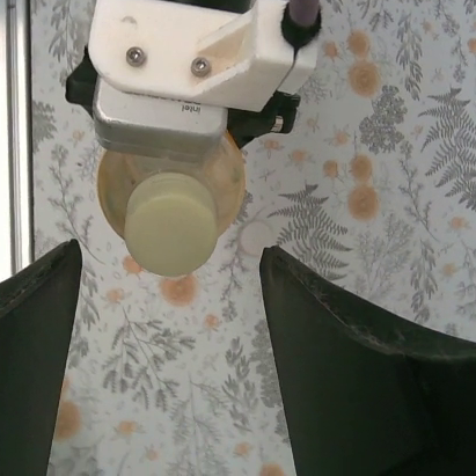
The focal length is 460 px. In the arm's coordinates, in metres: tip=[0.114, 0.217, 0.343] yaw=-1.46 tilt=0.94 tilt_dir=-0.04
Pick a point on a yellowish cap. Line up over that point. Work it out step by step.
Yellowish cap: pixel (170, 231)
Spot straight below the gripper: (169, 254)
Gap right in the image ≈ -0.001 m
Gap up in the image ≈ 0.008 m
Image right, in the arm's axes = (cos(yaw), sin(yaw)) = (cos(-1.46), sin(-1.46)) = (0.111, -0.994)
Image up, in the arm's axes = (-sin(yaw), cos(yaw)) = (0.994, 0.111)
Move = gap right × image right + gap up × image up = -0.001 × (0.111, -0.994) + 0.008 × (0.994, 0.111) = (0.008, 0.002) m
New position = tip + move = (0.114, 0.217) + (0.008, 0.002) = (0.122, 0.219) m
Distance to move = √(0.008² + 0.002²) = 0.008 m
Lined up to begin with (within 0.02 m)? 0.008 < 0.02, so yes
